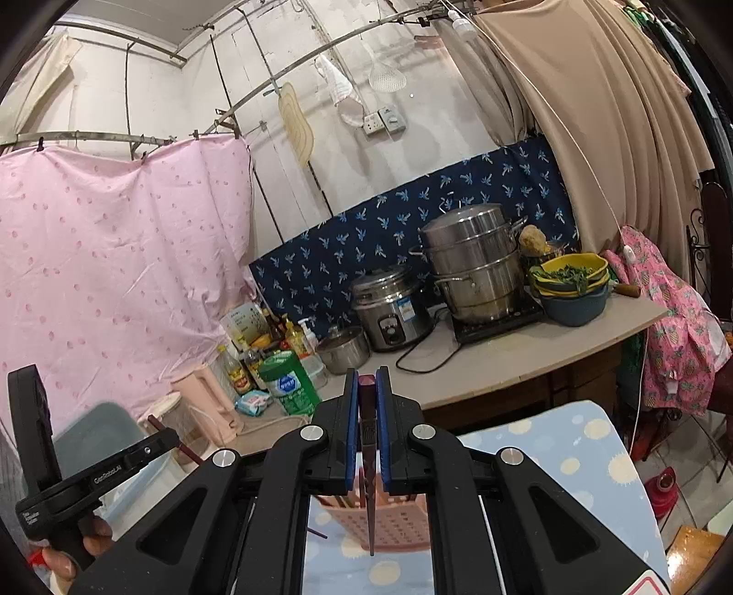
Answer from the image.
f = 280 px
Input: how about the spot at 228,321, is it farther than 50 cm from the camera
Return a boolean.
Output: True
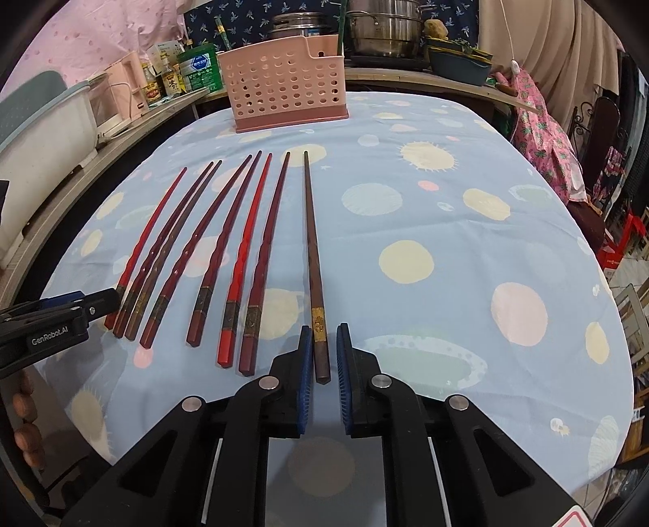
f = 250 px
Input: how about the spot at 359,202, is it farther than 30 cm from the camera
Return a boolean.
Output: False
